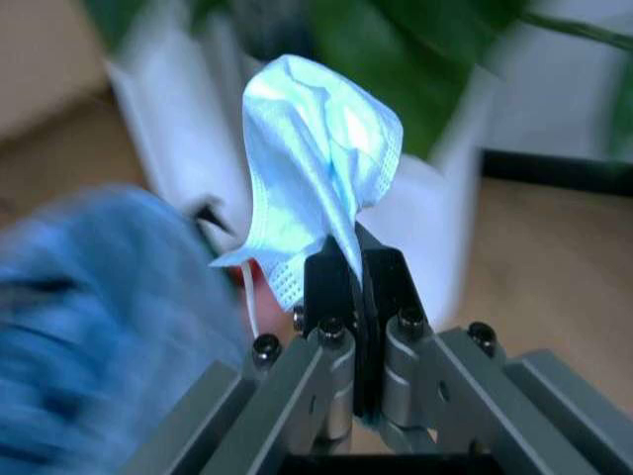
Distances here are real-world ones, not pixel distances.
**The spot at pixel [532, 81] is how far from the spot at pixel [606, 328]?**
Taking depth into account, the spot at pixel [606, 328] and the spot at pixel [532, 81] are 42.8 centimetres apart.

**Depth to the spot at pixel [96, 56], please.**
The estimated depth of the spot at pixel [96, 56] from the camera is 62.4 centimetres.

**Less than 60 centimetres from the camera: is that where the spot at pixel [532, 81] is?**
nope

